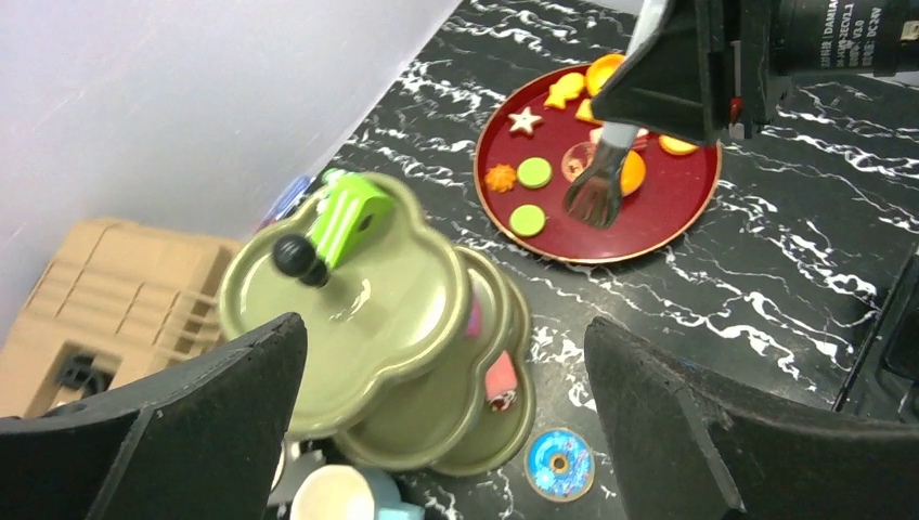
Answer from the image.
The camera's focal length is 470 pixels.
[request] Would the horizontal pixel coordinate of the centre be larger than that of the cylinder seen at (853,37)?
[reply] no
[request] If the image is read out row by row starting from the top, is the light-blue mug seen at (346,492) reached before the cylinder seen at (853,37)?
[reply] no
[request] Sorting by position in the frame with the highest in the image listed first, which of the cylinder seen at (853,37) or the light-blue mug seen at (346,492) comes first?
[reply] the cylinder
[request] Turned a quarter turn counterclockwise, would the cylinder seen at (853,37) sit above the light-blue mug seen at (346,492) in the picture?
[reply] yes
